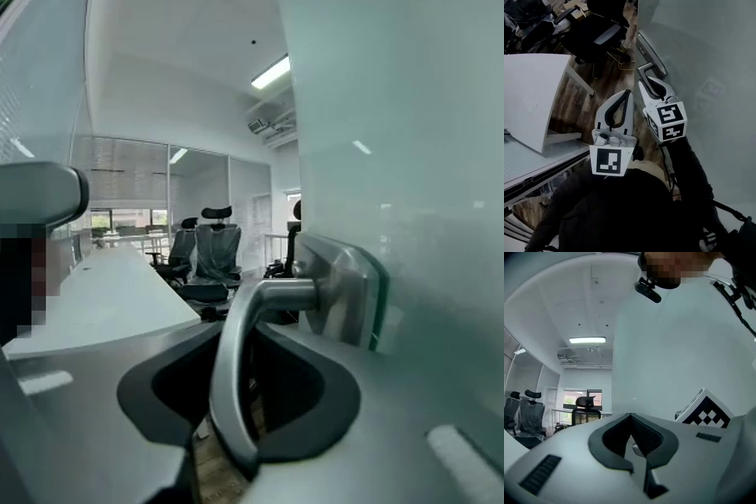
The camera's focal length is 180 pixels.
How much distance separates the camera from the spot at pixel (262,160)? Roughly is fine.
Around 419 centimeters.
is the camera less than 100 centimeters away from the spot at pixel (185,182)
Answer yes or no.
no
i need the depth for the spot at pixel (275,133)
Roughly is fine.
Approximately 398 centimeters.
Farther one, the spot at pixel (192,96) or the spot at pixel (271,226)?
the spot at pixel (271,226)
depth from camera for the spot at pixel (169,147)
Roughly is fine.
About 288 centimeters.
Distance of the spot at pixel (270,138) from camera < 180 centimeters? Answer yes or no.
no
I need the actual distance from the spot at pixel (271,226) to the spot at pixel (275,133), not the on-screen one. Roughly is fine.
235 centimeters or so.
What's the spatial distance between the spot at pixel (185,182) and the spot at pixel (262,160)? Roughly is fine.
Roughly 206 centimeters in a straight line.
